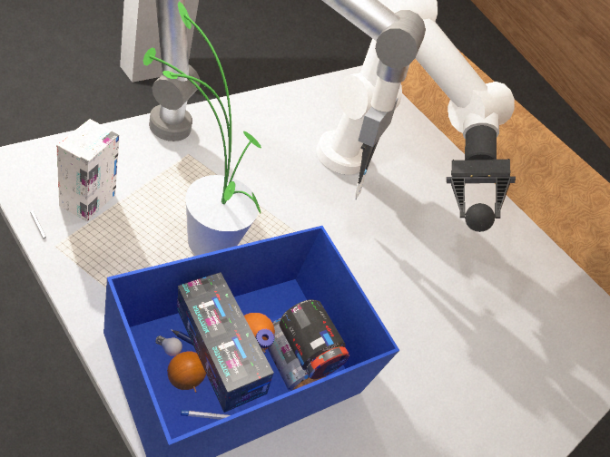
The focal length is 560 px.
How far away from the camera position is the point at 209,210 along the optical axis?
3.338ft

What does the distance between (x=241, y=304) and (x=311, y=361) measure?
0.228 metres

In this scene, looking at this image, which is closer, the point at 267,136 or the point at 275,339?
the point at 275,339

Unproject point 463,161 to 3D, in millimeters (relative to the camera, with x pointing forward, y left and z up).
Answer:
(1166, -327, 138)

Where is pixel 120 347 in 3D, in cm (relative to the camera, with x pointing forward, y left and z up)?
(84.5, 27.6, -17.9)

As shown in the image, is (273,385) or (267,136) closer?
(273,385)

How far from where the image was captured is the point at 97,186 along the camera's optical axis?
103.5 centimetres

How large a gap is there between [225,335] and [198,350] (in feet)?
0.218

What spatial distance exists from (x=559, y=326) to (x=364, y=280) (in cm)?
46.8

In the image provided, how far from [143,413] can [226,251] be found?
273 mm

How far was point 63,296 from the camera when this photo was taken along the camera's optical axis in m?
0.965

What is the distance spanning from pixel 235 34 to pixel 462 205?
6.509 feet

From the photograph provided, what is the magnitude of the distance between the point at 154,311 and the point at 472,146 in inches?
27.78

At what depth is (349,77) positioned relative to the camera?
1.223 meters

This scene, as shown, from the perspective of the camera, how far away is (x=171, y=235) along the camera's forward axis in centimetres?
111.0

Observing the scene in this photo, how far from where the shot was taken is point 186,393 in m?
0.921

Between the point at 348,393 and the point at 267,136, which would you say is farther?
the point at 267,136

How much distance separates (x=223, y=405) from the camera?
2.718ft

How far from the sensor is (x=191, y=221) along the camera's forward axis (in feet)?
3.349

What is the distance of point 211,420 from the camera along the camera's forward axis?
2.970ft

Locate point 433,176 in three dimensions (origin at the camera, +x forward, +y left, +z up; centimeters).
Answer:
(147.2, -33.5, 13.6)
